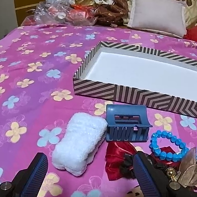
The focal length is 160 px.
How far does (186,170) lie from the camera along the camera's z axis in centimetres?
13.7

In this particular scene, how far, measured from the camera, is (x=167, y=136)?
223mm

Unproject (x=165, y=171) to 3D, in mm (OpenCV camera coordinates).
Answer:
(78, 81, 150)

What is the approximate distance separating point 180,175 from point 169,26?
3.221 feet

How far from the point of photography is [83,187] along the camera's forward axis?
165 millimetres

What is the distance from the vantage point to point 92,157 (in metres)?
0.186

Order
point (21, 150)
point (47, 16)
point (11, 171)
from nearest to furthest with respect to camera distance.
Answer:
point (11, 171) < point (21, 150) < point (47, 16)

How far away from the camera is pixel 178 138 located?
225mm

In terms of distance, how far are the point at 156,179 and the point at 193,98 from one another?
1.000 feet

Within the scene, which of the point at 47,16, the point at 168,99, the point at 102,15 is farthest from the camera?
the point at 102,15

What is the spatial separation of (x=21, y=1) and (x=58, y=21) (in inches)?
25.79

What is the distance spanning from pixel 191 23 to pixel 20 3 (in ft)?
4.755

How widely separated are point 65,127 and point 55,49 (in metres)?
0.358

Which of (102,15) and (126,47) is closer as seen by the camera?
(126,47)

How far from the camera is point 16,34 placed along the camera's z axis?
641 millimetres

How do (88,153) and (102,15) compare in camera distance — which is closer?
(88,153)

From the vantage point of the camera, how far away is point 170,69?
0.405 metres

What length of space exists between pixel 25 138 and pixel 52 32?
62.5 cm

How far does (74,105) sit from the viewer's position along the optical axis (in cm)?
28.1

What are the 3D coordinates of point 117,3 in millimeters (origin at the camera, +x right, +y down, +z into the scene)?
(133, -646, 904)

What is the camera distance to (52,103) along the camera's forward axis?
28.4 centimetres

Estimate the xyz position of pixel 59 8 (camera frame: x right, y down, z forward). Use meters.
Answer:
(-0.251, -0.620, 0.909)

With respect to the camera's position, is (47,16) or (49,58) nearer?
(49,58)
